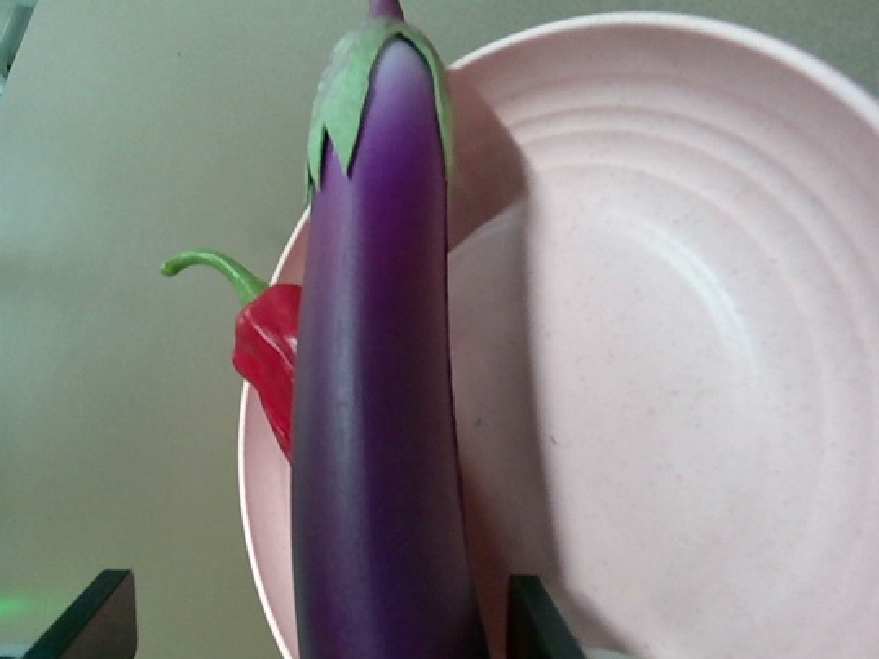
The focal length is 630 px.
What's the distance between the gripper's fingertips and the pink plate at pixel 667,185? 13.8 cm
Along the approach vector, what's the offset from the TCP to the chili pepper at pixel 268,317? 4.1 cm
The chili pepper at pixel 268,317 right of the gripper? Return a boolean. False
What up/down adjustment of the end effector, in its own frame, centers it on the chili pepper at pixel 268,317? 7.6 cm up
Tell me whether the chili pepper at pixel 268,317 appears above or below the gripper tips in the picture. Above
